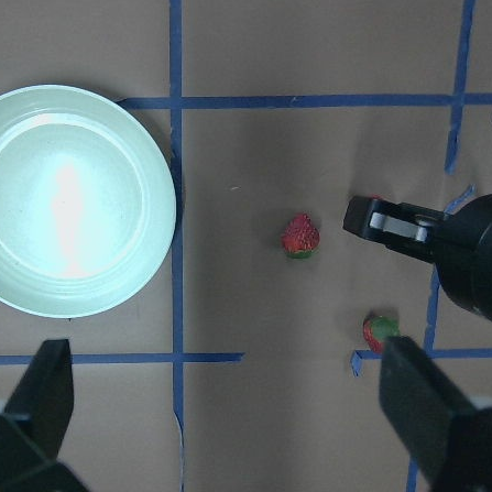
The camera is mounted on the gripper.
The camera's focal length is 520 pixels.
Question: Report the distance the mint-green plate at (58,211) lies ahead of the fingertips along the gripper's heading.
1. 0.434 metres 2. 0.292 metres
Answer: 2

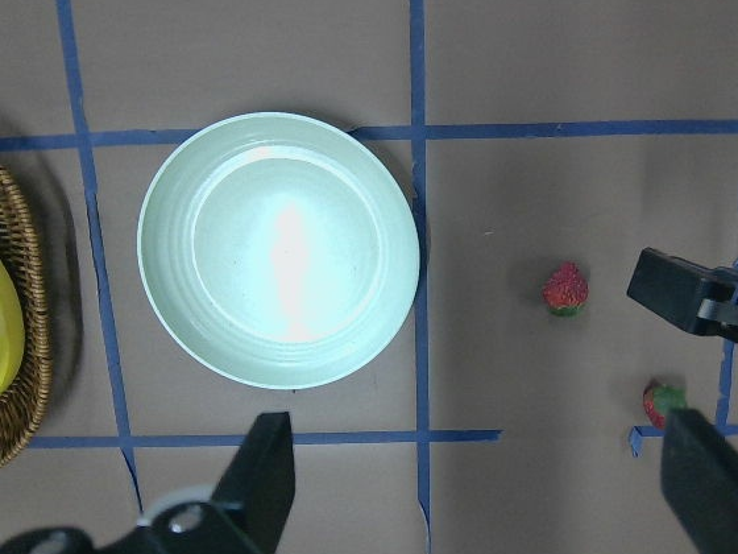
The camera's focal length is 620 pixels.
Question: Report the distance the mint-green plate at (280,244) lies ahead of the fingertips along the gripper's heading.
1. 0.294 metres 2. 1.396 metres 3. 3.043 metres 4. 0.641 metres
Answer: 1

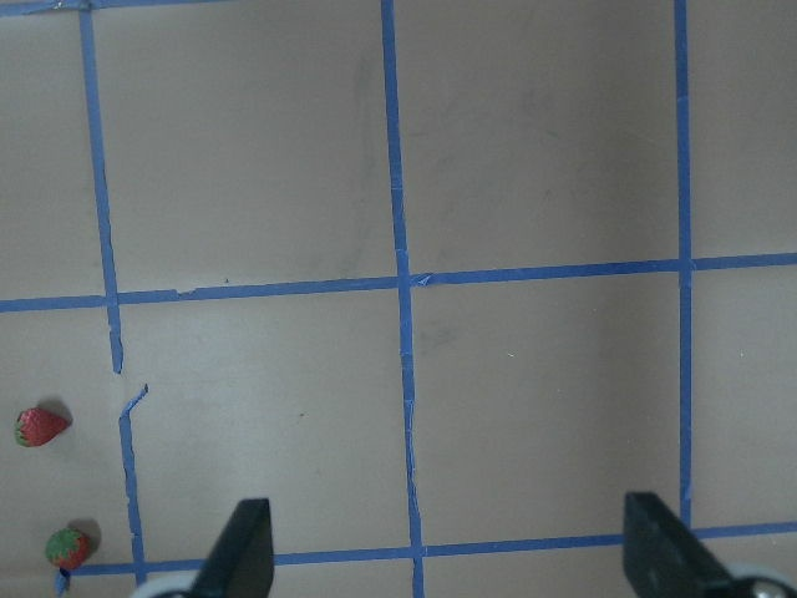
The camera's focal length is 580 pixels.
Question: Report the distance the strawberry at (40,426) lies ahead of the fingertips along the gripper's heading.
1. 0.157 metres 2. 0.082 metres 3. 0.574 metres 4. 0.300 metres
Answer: 4

